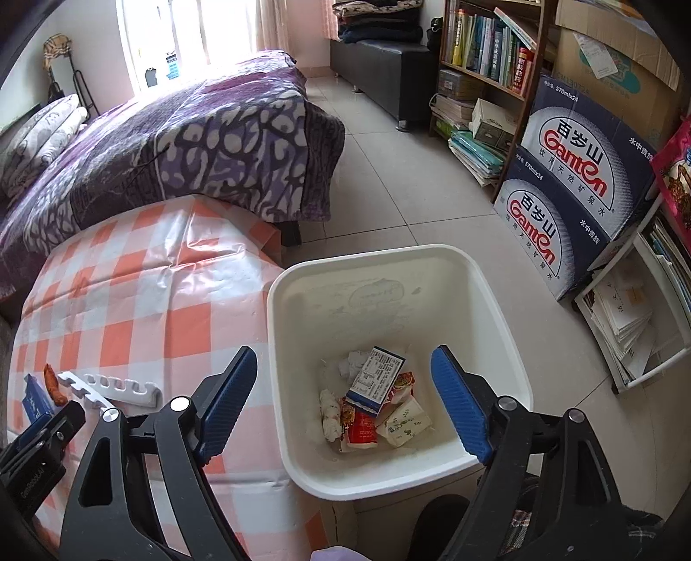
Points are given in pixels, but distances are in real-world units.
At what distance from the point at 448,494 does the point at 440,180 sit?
858 millimetres

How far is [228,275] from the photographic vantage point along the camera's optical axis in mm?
270

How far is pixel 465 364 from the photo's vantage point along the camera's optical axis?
297mm

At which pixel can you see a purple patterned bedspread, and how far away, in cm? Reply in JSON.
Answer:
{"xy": [194, 146], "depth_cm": 35.4}

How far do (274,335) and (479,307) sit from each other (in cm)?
20.9

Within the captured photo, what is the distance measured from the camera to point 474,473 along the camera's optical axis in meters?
0.34

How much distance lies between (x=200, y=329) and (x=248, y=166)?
278 mm

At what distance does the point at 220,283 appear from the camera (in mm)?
262

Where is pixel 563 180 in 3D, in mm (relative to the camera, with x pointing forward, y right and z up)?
(434, 512, 238)

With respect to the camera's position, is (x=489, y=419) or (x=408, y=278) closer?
(x=489, y=419)

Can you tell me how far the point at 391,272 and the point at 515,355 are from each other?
162 millimetres

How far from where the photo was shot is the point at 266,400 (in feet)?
0.64

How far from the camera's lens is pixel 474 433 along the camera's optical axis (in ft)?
0.22

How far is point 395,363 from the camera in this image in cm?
39.8

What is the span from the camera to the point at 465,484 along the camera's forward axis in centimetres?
33.2

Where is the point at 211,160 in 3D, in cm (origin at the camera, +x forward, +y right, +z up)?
(37.1, -22.4, 20.2)

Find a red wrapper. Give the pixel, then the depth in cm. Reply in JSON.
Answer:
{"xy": [361, 424], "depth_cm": 37.1}

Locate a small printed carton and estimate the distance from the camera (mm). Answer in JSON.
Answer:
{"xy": [375, 379], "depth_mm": 388}

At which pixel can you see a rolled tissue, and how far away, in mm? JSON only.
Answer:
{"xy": [330, 416], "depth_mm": 381}

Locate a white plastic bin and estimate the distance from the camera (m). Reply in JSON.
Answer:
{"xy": [487, 302], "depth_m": 0.245}

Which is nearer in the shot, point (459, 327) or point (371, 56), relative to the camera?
point (459, 327)

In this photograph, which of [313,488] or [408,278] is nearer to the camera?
[313,488]

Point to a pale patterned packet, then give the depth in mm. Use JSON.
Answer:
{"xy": [406, 421], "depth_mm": 374}
